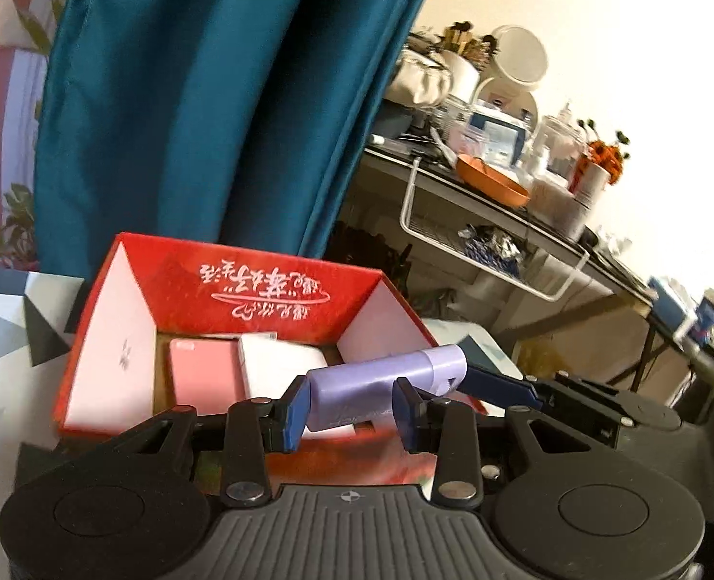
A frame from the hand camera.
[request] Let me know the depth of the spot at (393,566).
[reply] The spot at (393,566) is at a depth of 4.1 cm.
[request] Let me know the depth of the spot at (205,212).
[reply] The spot at (205,212) is at a depth of 39.6 cm.
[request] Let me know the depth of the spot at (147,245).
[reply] The spot at (147,245) is at a depth of 30.5 cm.
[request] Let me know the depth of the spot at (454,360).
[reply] The spot at (454,360) is at a depth of 18.3 cm.
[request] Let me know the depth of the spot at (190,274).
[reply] The spot at (190,274) is at a depth of 33.8 cm.
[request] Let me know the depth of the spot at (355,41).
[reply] The spot at (355,41) is at a depth of 33.8 cm.
